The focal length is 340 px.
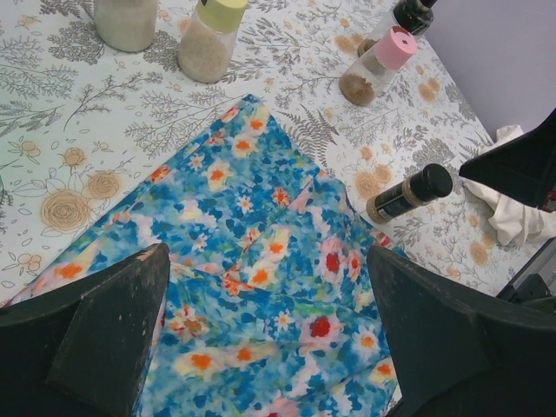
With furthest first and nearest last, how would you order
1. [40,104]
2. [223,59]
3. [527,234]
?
[527,234], [223,59], [40,104]

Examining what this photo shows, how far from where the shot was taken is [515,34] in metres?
0.621

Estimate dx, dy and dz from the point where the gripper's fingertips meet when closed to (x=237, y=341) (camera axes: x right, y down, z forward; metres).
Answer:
(-0.027, 0.092, 0.138)

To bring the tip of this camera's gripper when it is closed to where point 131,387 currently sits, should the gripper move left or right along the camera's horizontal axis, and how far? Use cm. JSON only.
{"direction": "left", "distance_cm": 4.5}

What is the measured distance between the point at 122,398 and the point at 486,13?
0.832 m

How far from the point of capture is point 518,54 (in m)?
0.628

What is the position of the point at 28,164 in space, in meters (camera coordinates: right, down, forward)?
(-0.223, -0.043, 0.309)

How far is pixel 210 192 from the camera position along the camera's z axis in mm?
364

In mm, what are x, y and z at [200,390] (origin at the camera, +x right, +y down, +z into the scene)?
(-59, 148, 280)

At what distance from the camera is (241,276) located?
1.120ft

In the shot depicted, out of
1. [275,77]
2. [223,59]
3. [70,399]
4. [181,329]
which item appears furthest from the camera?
[275,77]

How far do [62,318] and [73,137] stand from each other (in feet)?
1.026

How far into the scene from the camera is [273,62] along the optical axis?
486 mm

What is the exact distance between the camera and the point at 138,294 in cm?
11.7

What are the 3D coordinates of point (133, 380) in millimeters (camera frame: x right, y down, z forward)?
(-46, 57, 113)

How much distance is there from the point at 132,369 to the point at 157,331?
0.165 meters

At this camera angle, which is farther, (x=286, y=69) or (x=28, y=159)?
(x=286, y=69)

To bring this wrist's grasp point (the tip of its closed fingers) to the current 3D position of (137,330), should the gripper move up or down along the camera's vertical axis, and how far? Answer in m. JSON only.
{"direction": "down", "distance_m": 0.023}

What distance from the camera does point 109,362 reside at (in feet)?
0.316

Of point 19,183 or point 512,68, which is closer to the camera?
point 19,183

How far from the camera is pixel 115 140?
1.150 ft

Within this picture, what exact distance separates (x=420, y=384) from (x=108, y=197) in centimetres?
31.1

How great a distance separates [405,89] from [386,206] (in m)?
0.285

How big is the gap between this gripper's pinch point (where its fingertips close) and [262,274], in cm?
20.7

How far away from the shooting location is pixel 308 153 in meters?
0.453

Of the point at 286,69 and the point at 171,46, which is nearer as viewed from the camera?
the point at 171,46

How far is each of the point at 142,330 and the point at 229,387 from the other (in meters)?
0.206
